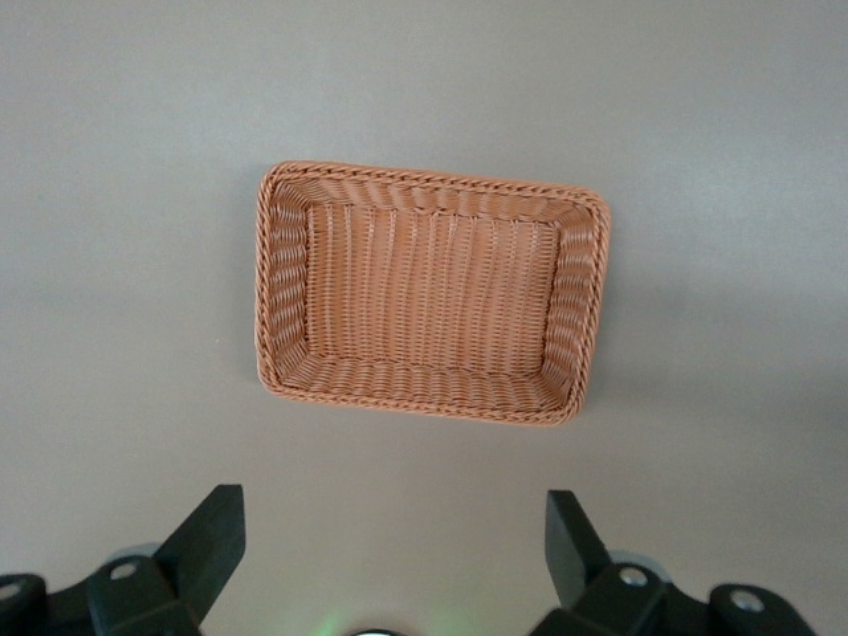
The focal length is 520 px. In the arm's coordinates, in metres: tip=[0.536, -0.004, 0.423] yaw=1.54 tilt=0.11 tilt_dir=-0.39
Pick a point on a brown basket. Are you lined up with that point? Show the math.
Brown basket: pixel (422, 292)
Spot straight below the gripper: (433, 308)
Offset right in the picture ≈ -0.013 m
Offset up in the picture ≈ 0.020 m
Picture right, in the arm's axes = (cos(yaw), sin(yaw)) = (cos(1.54), sin(1.54)) = (0.031, 1.000)
Picture up, in the arm's axes = (-sin(yaw), cos(yaw)) = (-1.000, 0.031)
Move = offset right × picture right + offset up × picture up = -0.013 × (0.031, 1.000) + 0.020 × (-1.000, 0.031) = (-0.020, -0.012) m
Goal = tip + move = (0.536, -0.004) + (-0.020, -0.012) = (0.516, -0.016) m
Length of the move = √((-0.020)² + (-0.012)²) = 0.023 m
Lined up (within 0.02 m)? 0.023 ≥ 0.02, so no
